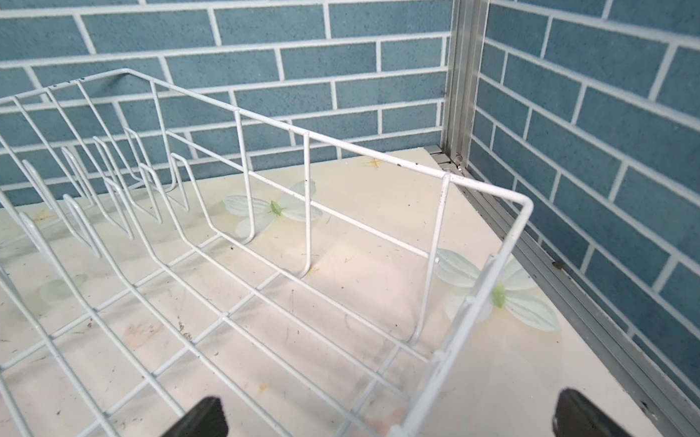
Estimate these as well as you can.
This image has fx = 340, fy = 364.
camera range to point 560,433 = 8.0 cm.
farther-by point 530,58 vs point 234,309 = 6.2 cm.
point 388,365 observed depth = 22.9 cm.
point 625,293 distance to camera = 27.1 cm.
